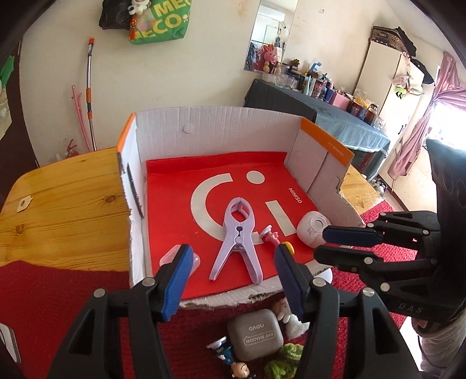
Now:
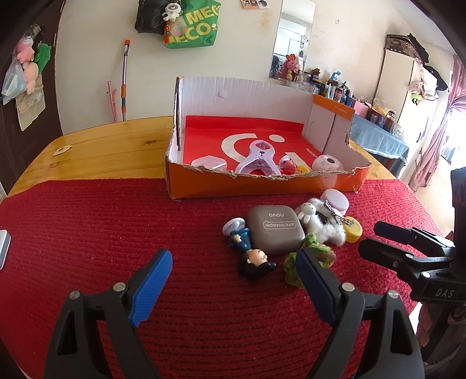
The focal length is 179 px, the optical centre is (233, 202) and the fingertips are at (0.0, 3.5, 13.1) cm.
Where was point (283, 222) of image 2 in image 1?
[263, 334]
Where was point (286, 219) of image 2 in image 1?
[266, 329]
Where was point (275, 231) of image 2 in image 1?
[255, 346]
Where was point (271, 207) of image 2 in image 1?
[251, 316]
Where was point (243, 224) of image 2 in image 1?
[225, 342]
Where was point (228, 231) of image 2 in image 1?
[212, 348]
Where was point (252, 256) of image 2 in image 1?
[236, 371]
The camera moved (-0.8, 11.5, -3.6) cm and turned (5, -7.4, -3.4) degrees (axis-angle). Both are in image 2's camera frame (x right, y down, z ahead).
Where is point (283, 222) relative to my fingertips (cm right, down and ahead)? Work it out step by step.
Same point in image 1: (263, 334)
Lens distortion: too large to triangulate
Estimated depth ≈ 15.0 cm
Right of the camera ≈ 4.4 cm
Down from the camera ≈ 1.8 cm
Offset = (right, down, depth) - fingertips = (4.4, 1.8, 15.0) - (0.0, 3.5, 13.1) = (4.4, -1.7, 1.9) cm
Would the fingertips close on that exact spot? no
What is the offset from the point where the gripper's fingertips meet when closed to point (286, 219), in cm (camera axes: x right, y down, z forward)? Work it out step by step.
Same point in image 1: (266, 329)
Lens distortion: too large to triangulate
Estimated depth ≈ 15.4 cm
Right of the camera = (x - centre x) · depth / focal length = (286 - 233) · 15.4 / 179 = 4.6 cm
Down from the camera = (y - centre y) · depth / focal length = (219 - 202) · 15.4 / 179 = 1.5 cm
Offset = (right, down, depth) - fingertips = (4.6, 1.5, 15.4) - (0.0, 3.5, 13.1) = (4.6, -2.0, 2.3) cm
Would the fingertips close on that exact spot? no
